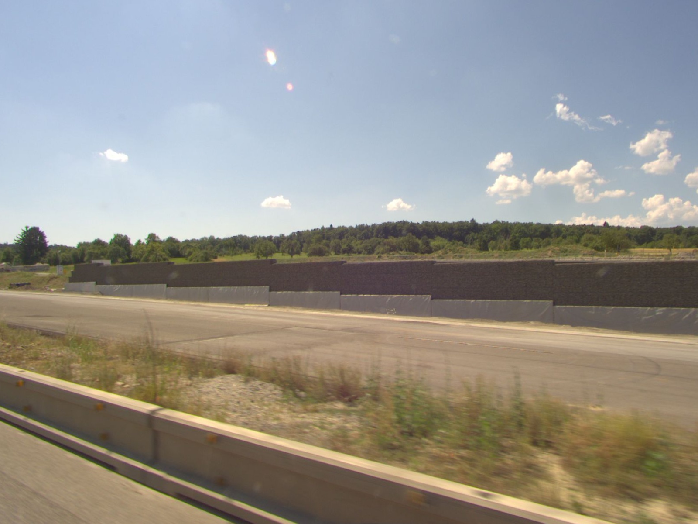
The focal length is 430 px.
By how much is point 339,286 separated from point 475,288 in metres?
14.2

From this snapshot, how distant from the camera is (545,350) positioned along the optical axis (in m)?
19.6

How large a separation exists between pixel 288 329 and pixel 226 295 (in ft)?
95.5

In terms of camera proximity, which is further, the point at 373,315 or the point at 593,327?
the point at 373,315

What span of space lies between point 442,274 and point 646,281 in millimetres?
14920

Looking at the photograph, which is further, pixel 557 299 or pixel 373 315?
pixel 373 315

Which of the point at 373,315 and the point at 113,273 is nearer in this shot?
the point at 373,315

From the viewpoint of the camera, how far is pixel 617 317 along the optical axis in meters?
28.9

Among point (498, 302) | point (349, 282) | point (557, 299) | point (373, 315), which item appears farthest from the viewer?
point (349, 282)

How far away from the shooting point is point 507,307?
33372 mm

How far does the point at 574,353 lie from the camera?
19.1m

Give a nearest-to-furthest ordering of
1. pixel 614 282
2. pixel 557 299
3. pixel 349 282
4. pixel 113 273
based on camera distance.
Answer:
pixel 614 282, pixel 557 299, pixel 349 282, pixel 113 273

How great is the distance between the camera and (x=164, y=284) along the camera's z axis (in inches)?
2403

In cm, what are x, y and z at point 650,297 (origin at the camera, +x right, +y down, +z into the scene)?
(2045, 232, 2811)

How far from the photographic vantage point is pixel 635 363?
1669cm

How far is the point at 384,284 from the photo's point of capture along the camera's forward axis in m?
40.4

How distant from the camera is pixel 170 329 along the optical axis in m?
25.2

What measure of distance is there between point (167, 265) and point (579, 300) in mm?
52107

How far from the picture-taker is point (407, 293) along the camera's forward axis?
1532 inches

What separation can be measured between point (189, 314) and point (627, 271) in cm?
3279

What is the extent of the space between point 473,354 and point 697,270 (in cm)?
1939

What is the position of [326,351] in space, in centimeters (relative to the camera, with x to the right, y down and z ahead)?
(-98, 374, 1865)

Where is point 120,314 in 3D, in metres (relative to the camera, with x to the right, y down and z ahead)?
(-17.68, 3.92, 34.02)
